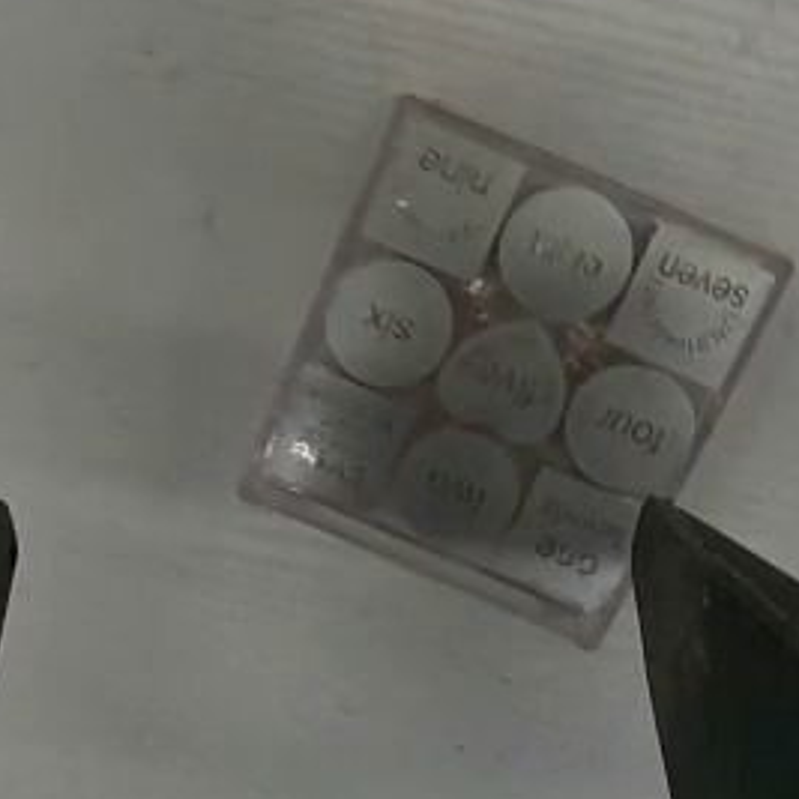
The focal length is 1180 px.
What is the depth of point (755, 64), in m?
0.179
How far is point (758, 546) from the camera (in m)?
0.197
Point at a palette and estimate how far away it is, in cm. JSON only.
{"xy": [525, 342], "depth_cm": 18.1}
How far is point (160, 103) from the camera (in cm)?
19.0
